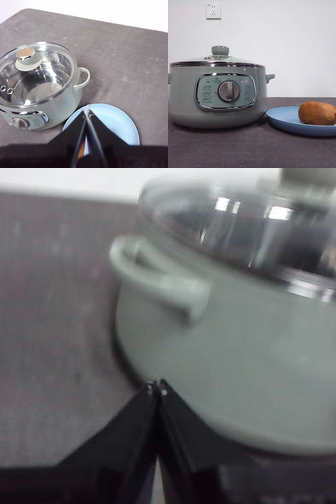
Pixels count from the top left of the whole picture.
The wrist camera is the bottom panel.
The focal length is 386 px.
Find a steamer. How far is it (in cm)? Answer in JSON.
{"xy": [261, 356], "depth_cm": 21.5}
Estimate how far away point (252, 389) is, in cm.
22.5
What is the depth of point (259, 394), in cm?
22.5
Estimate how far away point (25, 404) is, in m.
0.279
